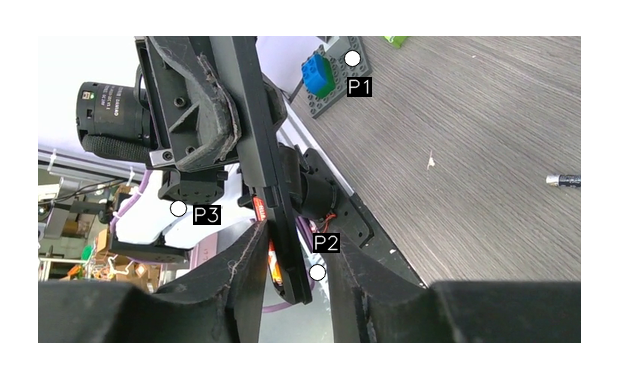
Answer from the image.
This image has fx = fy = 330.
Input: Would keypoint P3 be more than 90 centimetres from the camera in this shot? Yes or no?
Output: No
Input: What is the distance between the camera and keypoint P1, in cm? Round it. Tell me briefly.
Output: About 51 centimetres.
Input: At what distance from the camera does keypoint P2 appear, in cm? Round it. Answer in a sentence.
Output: It's roughly 48 centimetres from the lens.
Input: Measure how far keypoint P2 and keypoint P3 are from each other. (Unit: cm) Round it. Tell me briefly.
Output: Roughly 22 centimetres in a straight line.
